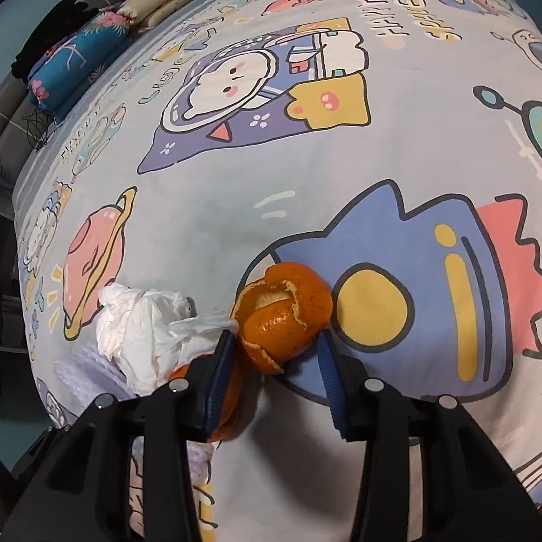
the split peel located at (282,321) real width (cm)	5.3
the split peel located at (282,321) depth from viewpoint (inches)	4.4
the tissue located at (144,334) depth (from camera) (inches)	5.3
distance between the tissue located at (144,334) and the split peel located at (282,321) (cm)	8.5
